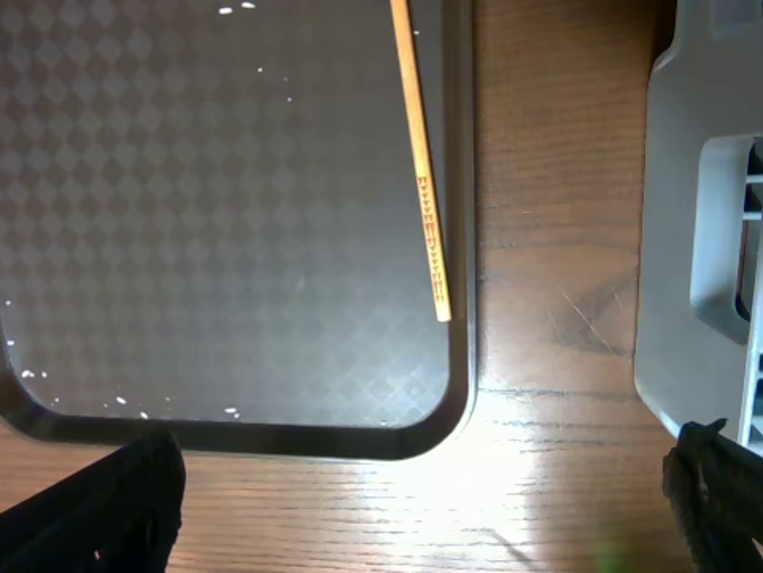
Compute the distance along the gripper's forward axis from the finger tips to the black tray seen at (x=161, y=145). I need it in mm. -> About 202 mm, forward only.
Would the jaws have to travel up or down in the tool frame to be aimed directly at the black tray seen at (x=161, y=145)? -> Move up.
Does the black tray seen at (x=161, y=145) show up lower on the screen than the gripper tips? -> No.
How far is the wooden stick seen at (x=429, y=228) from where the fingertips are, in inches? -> I'd put it at 7 in.
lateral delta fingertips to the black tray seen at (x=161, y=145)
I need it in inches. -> 5 in left, roughly.
